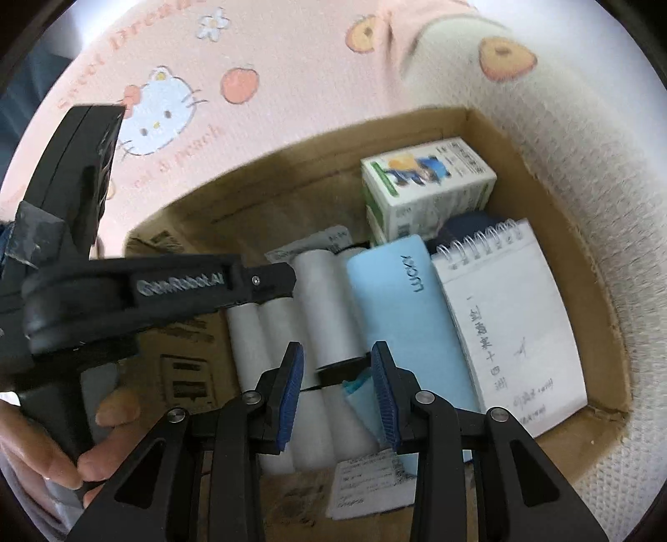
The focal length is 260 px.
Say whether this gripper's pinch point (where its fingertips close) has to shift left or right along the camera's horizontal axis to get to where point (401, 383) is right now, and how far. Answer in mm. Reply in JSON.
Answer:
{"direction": "right", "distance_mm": 23}

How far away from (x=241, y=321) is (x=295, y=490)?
183 mm

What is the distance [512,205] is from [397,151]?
89mm

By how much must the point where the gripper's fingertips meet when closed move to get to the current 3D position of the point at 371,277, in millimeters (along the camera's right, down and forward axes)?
(23, -38, 36)

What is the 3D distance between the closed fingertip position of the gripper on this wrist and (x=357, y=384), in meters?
0.09

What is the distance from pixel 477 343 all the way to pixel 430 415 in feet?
0.26

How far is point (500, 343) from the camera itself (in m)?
0.12

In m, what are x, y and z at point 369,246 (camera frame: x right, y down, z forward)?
(0.034, -0.034, 0.254)

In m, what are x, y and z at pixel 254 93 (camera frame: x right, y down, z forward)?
(-0.130, -0.300, 0.314)

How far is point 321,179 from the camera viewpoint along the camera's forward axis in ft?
0.56

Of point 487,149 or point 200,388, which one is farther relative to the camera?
point 200,388

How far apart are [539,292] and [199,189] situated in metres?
0.23

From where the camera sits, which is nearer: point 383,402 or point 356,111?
point 383,402

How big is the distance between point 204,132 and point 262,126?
4.13 inches

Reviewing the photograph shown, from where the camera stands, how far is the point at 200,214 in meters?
0.17

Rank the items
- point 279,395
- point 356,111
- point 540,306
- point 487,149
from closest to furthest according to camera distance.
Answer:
point 279,395, point 540,306, point 487,149, point 356,111

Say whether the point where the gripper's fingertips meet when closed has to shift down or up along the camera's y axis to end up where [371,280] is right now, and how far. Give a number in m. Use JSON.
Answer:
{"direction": "up", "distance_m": 0.037}

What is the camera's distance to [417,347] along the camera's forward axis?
147 mm

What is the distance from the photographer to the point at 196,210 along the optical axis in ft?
0.54

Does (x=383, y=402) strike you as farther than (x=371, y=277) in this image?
No

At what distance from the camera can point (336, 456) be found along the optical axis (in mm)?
202

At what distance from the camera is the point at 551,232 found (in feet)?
0.36

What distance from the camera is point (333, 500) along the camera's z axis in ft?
0.42

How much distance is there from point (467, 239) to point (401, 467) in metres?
0.17

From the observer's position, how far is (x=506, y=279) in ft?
0.41

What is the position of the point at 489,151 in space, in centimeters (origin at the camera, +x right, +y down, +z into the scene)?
(10.9, -9.2, 14.0)

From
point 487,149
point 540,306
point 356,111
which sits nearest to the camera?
point 540,306
